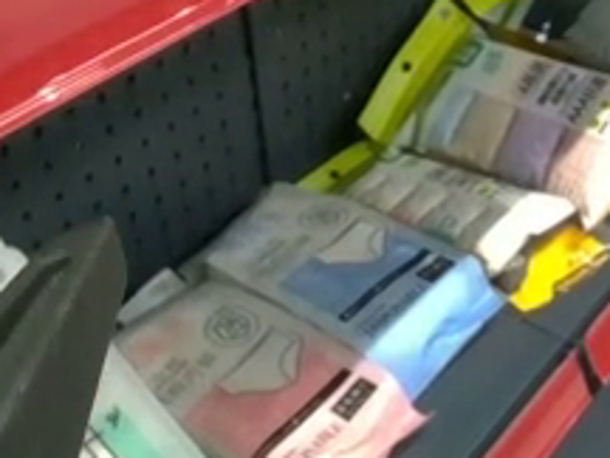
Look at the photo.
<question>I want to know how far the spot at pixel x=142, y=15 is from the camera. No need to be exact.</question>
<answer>approx. 20 cm</answer>
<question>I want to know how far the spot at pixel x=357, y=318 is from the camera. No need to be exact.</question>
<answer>approx. 60 cm</answer>
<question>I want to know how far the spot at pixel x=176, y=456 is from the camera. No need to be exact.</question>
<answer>approx. 49 cm</answer>
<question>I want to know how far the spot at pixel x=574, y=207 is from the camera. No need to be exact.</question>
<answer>approx. 69 cm</answer>
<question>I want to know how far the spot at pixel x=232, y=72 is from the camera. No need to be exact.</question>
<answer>approx. 73 cm</answer>
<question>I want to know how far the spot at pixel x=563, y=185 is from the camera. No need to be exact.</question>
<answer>approx. 70 cm</answer>
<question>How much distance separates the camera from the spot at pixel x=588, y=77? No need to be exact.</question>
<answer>approx. 73 cm</answer>
